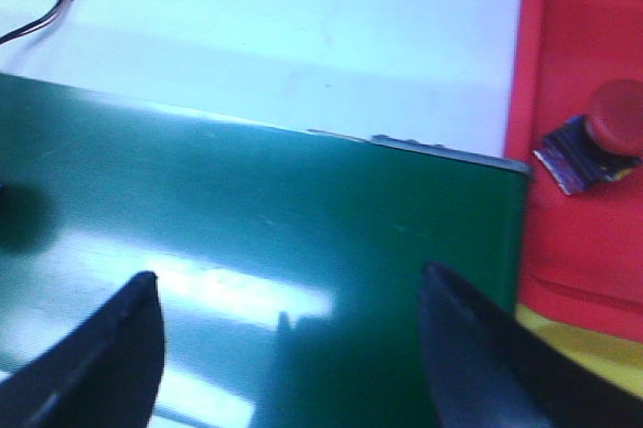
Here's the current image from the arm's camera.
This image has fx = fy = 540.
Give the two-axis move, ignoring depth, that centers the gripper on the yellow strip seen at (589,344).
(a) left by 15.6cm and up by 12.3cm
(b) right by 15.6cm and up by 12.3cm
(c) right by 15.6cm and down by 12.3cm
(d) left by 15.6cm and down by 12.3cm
c
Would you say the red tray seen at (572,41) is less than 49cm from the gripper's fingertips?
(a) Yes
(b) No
a
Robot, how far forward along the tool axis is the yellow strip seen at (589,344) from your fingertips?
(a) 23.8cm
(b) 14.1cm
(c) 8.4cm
b
